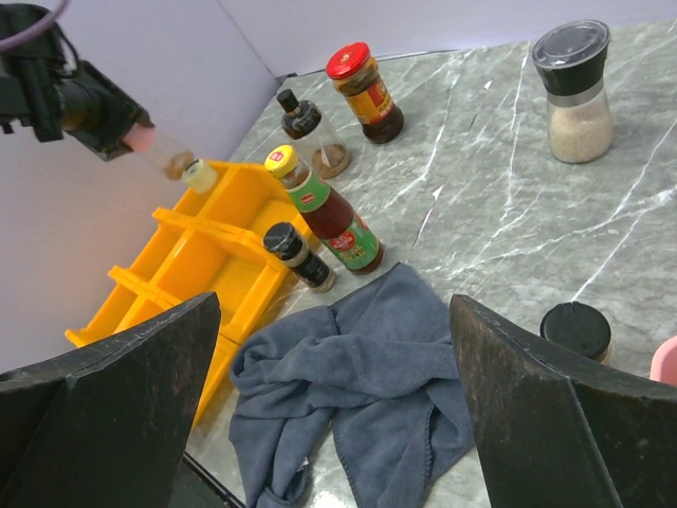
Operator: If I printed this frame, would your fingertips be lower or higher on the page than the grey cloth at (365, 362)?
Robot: Higher.
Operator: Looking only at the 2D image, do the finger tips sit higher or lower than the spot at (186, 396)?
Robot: Higher.
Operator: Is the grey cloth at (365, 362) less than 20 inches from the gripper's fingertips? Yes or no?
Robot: Yes.
